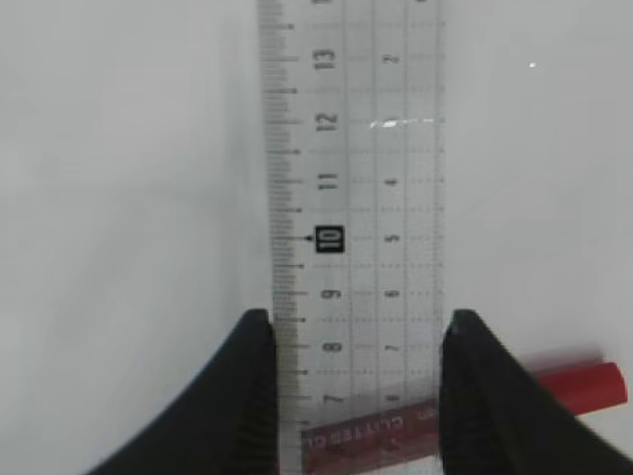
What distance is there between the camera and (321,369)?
4.82 inches

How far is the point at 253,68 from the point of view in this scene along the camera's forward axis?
16.6 cm

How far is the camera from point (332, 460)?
0.126 m

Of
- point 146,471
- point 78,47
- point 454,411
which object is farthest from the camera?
point 78,47

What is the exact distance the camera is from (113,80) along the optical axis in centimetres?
16.8

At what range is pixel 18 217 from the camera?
0.179 meters

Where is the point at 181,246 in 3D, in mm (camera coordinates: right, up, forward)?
(-36, -2, 180)

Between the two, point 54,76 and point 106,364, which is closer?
point 54,76

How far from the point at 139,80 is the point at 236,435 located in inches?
4.45

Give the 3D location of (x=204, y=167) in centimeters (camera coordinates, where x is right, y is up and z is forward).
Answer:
(-2.9, 1.8, 17.3)

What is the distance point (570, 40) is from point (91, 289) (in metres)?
0.143

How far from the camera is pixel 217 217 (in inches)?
6.96

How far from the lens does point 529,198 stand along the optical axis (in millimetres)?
176

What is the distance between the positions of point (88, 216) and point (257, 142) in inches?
1.92

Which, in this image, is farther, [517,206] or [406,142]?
[517,206]

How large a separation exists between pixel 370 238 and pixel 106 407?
11.4 centimetres

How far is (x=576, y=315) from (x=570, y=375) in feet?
0.055

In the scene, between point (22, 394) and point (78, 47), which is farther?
point (22, 394)

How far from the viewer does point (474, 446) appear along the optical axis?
3.46 inches

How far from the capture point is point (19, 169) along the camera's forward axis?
0.574 ft

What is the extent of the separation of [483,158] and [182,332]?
9.5cm

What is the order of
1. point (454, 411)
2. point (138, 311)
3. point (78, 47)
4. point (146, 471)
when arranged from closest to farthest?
point (146, 471) < point (454, 411) < point (78, 47) < point (138, 311)

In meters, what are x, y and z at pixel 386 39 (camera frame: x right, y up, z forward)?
(0.011, 0.032, 0.105)
